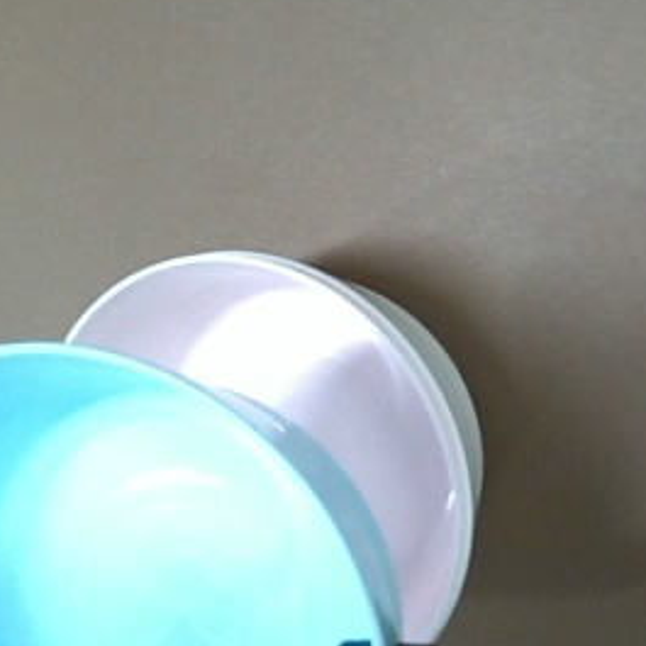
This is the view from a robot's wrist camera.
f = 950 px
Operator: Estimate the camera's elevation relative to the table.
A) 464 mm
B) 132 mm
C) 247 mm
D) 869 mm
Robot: C) 247 mm
